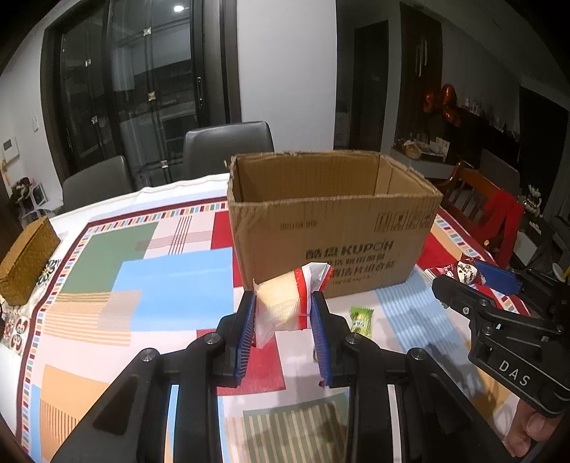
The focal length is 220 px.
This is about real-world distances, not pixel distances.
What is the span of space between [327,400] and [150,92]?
1619 millimetres

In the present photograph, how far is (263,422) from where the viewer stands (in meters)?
0.159

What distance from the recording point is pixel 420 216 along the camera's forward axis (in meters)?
0.201

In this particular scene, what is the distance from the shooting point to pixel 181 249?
357mm

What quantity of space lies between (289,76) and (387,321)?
4.271ft

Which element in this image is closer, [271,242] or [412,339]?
[271,242]

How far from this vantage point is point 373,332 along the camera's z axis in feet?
0.763

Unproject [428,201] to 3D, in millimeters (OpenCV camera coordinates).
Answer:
(152, -42, 190)

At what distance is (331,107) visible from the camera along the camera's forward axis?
1158mm

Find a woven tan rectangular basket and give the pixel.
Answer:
(27,260)

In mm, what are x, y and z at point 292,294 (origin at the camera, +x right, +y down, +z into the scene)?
(5, 27, 110)

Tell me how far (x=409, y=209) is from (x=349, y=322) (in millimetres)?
147

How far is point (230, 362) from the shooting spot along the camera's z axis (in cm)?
6.6

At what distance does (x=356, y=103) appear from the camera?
2739 mm

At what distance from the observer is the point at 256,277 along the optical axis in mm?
223

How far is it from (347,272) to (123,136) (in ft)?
5.393

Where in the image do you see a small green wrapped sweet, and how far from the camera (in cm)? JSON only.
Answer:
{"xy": [362, 321], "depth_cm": 23.3}

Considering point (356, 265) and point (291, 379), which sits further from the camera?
point (356, 265)

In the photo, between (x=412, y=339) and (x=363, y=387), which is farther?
(x=412, y=339)
